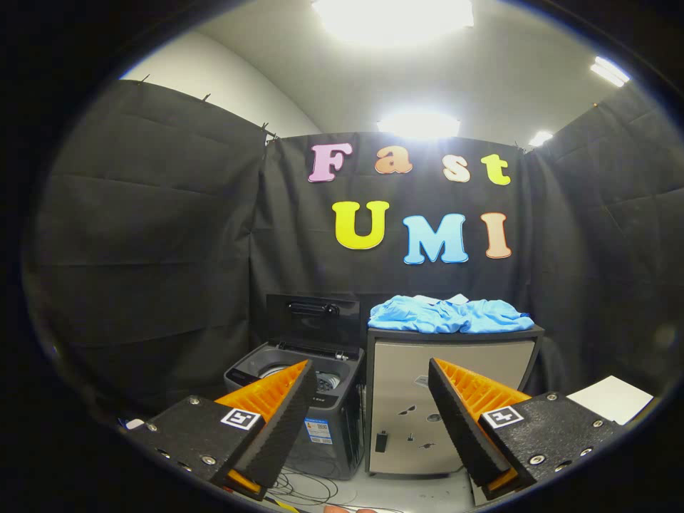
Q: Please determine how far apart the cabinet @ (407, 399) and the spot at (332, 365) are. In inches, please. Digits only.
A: 12.9
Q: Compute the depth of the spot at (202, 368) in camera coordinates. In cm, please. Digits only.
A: 89.5
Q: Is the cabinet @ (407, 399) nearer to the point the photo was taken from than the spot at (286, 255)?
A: yes
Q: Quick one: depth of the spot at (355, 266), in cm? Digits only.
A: 129.0
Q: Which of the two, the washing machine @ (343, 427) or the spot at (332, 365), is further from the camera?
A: spot at (332, 365)
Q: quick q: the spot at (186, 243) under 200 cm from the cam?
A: yes
